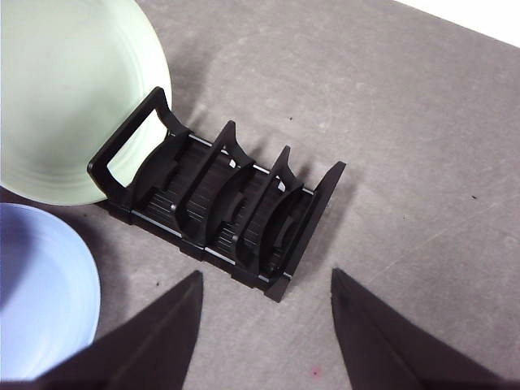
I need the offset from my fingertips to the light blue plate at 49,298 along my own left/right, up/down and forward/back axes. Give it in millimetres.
183 mm left / 122 mm down / 153 mm forward
